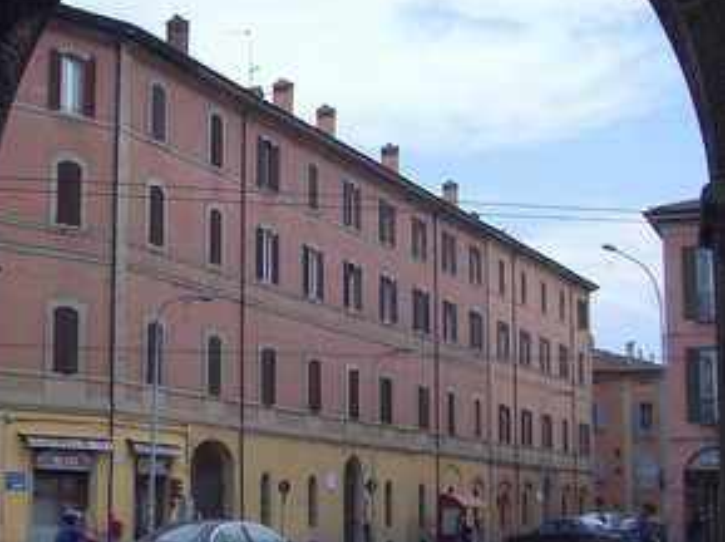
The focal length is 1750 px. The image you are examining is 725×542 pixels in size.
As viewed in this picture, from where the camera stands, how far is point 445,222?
66654mm

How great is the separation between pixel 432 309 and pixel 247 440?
649 inches

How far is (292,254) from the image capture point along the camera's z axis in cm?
5340

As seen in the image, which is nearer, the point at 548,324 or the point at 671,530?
the point at 671,530

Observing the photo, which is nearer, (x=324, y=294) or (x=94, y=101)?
(x=94, y=101)

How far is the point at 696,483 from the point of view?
64.7 m

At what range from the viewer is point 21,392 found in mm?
40619

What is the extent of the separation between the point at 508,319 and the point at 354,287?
56.8ft

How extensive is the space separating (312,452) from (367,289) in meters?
6.84

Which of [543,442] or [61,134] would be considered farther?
[543,442]

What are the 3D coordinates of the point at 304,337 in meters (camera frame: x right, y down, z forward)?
(-1.79, 2.07, 54.47)

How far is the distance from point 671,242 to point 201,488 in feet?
65.8

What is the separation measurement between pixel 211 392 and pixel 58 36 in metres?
11.3

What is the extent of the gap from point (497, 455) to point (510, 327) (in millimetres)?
5670

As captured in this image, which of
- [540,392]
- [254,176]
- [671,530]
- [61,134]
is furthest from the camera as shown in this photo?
[540,392]

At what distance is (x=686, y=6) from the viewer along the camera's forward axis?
1129cm

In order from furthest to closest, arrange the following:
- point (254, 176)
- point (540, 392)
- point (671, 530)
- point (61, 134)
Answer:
point (540, 392) → point (671, 530) → point (254, 176) → point (61, 134)

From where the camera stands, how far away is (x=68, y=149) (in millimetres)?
42337

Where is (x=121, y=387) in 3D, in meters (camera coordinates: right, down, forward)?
(-5.99, 2.90, 43.63)

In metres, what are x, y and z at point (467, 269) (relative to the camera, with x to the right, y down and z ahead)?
(4.20, -0.05, 69.71)

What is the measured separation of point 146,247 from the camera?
1768 inches

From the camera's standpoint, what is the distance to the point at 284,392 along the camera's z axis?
174 ft

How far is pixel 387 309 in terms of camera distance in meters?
61.1
